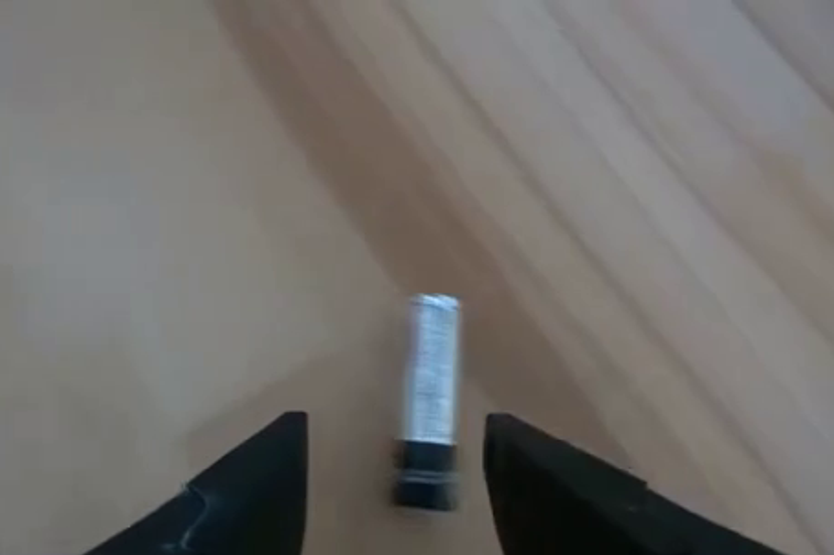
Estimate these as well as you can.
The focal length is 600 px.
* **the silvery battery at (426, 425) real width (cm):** 1.3
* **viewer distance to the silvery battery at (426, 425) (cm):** 13.8
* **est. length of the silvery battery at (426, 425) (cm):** 5.1
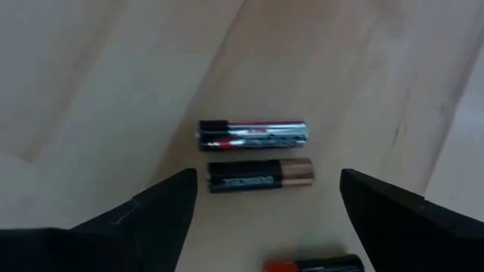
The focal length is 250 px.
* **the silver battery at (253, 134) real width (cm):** 1.2
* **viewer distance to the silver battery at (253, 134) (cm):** 10.9
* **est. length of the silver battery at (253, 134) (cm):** 5.0
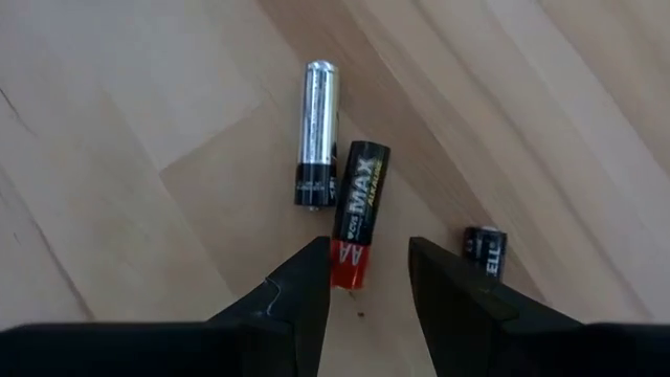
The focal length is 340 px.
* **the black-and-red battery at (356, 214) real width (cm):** 1.4
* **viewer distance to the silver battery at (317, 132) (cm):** 11.6
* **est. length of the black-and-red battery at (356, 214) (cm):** 5.0
